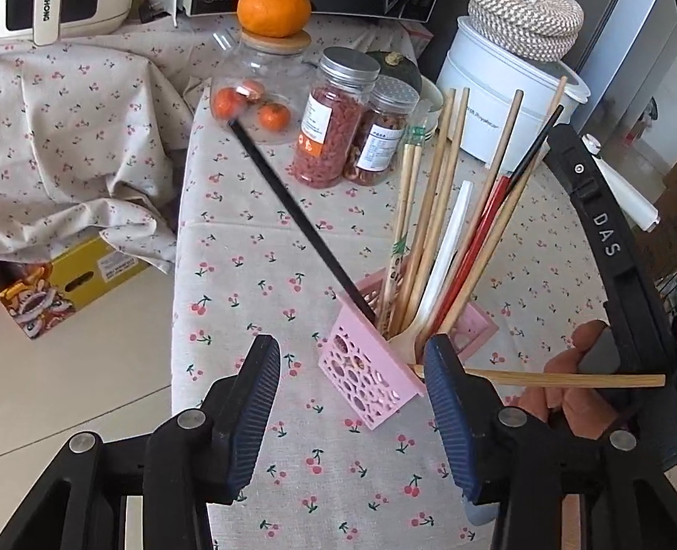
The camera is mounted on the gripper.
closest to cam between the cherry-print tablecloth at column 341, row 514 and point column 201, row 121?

the cherry-print tablecloth at column 341, row 514

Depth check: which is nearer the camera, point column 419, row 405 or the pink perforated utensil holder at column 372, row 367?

the pink perforated utensil holder at column 372, row 367

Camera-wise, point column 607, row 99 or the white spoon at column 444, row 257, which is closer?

the white spoon at column 444, row 257

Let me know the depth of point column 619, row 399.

116 mm

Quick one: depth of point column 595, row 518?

54 mm

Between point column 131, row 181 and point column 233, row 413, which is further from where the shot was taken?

point column 131, row 181

